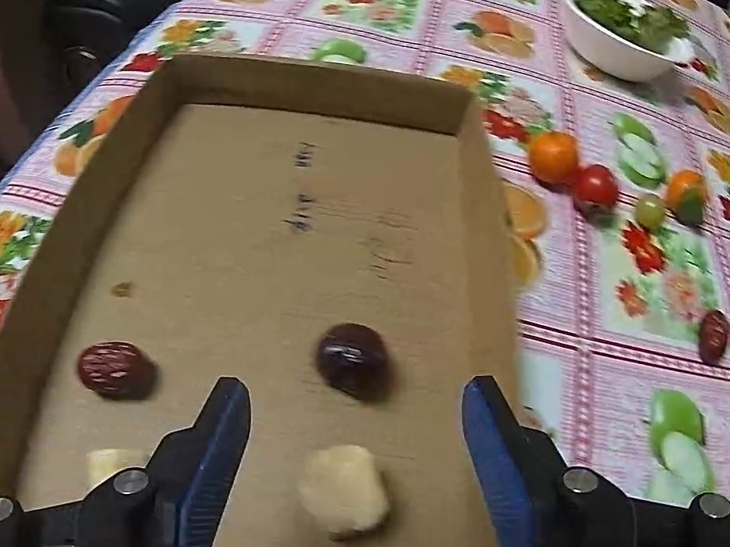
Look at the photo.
Q: If this photo were rotated 90 degrees clockwise, would the wrinkled red date be below or above the dark round fruit at 352,362?
Options: below | above
A: above
Q: Moving leftward in the image from the dark round fruit at 352,362, is the gripper heading toward or away from the wrinkled red date?
Options: away from | toward
A: toward
